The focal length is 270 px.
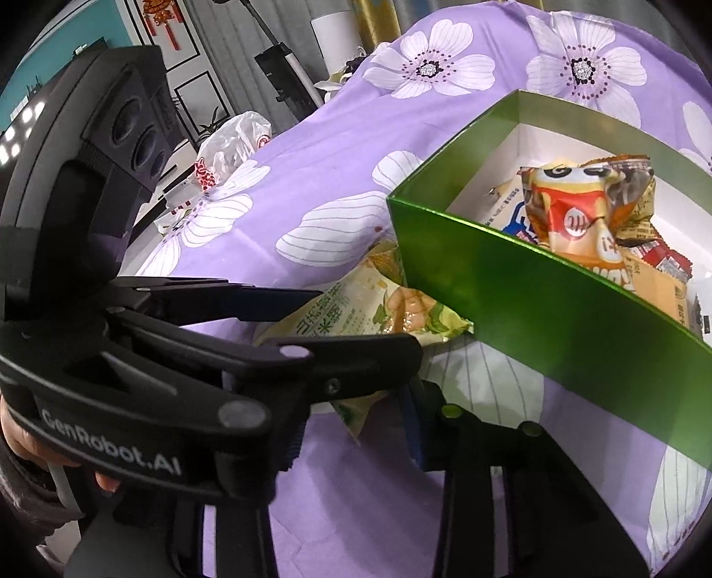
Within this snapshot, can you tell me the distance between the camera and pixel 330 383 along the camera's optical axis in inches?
2.59

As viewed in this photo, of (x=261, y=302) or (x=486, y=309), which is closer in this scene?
(x=486, y=309)

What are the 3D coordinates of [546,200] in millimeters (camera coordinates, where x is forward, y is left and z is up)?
(80, -70, 34)

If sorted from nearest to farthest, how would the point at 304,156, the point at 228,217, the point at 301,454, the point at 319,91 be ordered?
the point at 301,454 → the point at 228,217 → the point at 304,156 → the point at 319,91

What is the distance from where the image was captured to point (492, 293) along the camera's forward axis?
90mm

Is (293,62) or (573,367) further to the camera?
(293,62)

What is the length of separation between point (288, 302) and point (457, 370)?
0.093 metres

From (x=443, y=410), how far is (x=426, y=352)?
0.157 ft

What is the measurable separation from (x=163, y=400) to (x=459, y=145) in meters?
0.148

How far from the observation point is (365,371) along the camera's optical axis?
72 millimetres

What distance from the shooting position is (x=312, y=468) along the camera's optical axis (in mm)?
103

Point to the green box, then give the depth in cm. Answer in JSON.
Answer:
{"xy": [534, 302], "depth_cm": 7.6}

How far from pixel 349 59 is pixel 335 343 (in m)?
1.083

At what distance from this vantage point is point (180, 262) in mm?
231

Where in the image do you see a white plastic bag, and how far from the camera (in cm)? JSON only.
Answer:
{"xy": [231, 142], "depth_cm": 57.2}

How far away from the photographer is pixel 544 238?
11.1cm

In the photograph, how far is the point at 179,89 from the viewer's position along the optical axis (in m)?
1.291

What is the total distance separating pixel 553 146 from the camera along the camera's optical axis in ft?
0.555

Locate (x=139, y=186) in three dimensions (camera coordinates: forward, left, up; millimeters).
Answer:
(82, 93, 44)
